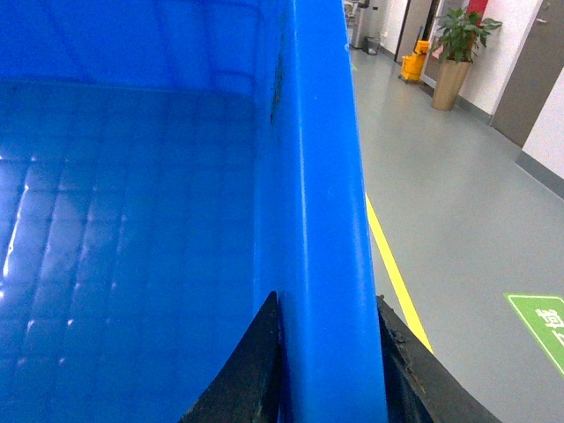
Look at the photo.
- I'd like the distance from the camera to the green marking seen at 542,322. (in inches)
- Around 55.6in.
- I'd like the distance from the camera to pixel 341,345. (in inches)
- Around 2.6in.
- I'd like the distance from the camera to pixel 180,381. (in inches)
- Around 7.9in.
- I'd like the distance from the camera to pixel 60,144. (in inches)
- Around 9.7in.
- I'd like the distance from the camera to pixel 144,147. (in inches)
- Around 9.8in.
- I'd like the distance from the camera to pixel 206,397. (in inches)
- Around 2.4in.
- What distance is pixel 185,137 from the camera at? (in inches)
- Around 10.0in.
